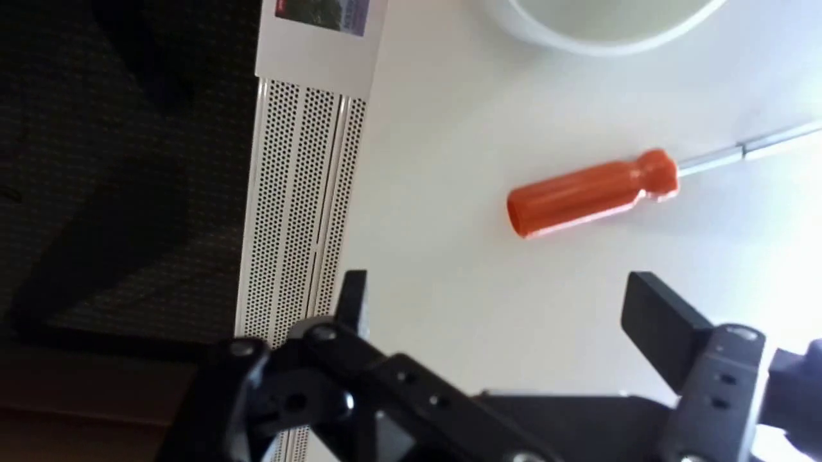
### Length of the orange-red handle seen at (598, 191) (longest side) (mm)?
End to end, the orange-red handle seen at (598, 191) spans about 88mm.

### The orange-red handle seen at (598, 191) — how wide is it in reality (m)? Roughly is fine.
To fit around the orange-red handle seen at (598, 191), the fingers should spread 0.03m.

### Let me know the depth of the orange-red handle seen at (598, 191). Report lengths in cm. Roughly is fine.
The range from the camera to the orange-red handle seen at (598, 191) is 25cm.

